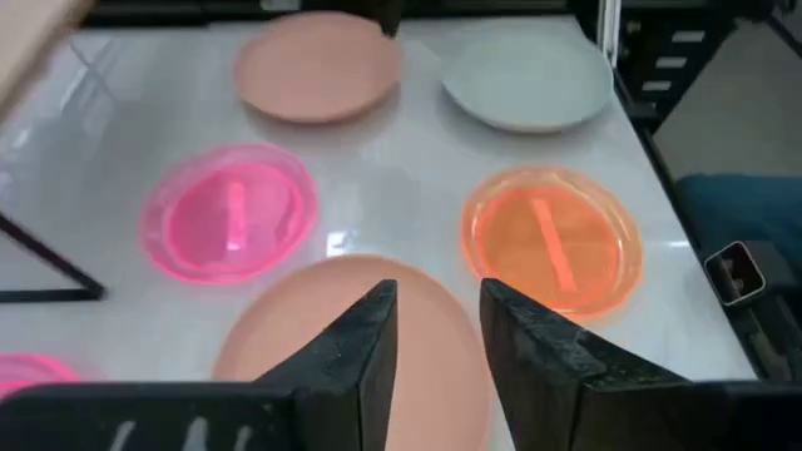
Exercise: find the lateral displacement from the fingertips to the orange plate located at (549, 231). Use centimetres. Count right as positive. +12.1
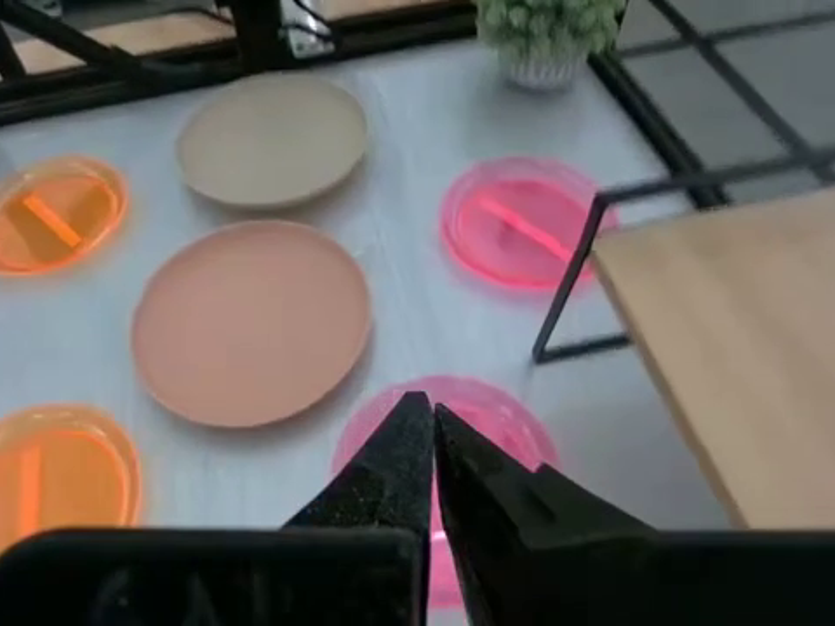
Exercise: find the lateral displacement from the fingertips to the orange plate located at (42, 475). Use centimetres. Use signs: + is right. -24.9
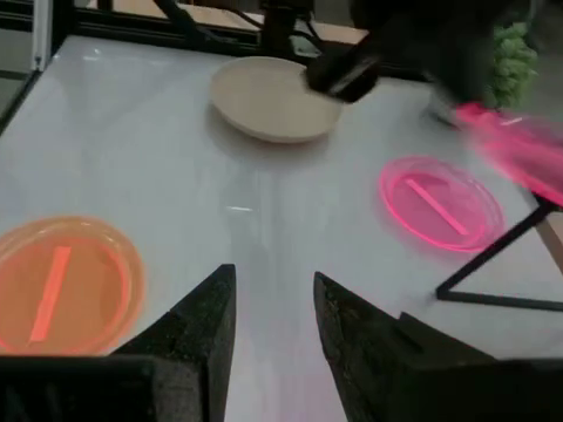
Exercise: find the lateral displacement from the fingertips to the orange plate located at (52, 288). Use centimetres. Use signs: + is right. -17.8
